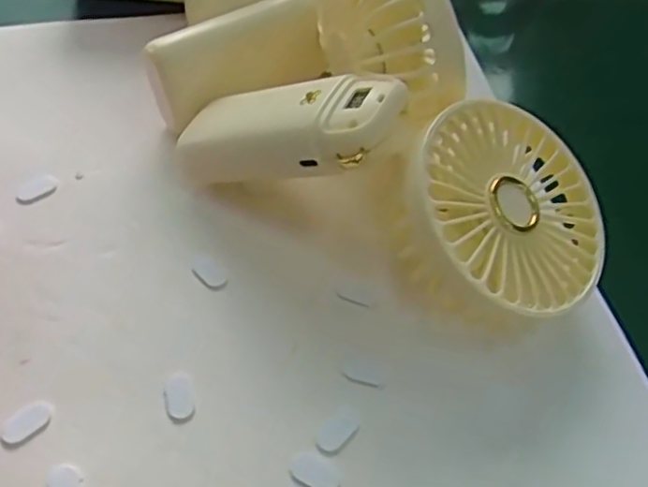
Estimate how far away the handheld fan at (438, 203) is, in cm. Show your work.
Edges: (215, 99), (586, 293)
Real size: about 17.4 cm
Size in the image = sqrt((586 - 215)^2 + (293 - 99)^2) = 419 px
Focal length: about 690 px
Depth = focal length * real size / size in the image = 690 * 17.4 / 419 = 28.7 cm
